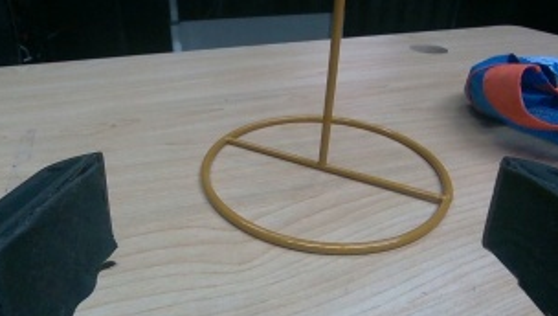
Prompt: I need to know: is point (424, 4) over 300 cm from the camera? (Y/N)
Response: N.

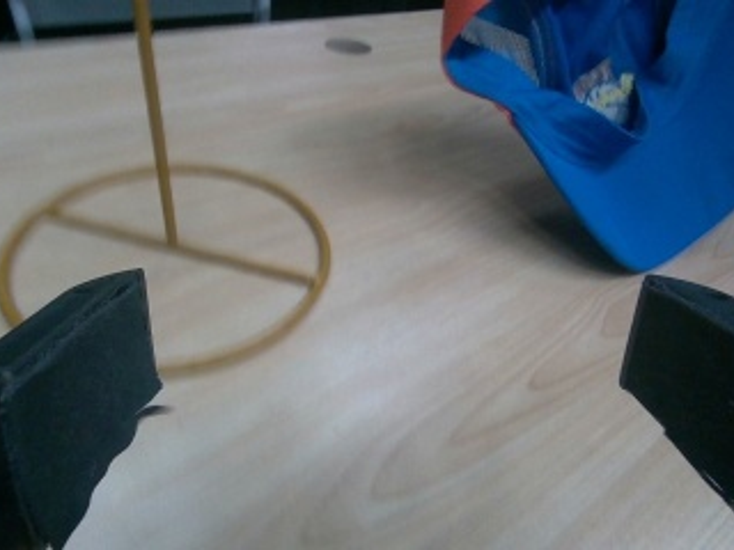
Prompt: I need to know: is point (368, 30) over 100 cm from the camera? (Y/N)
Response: N.

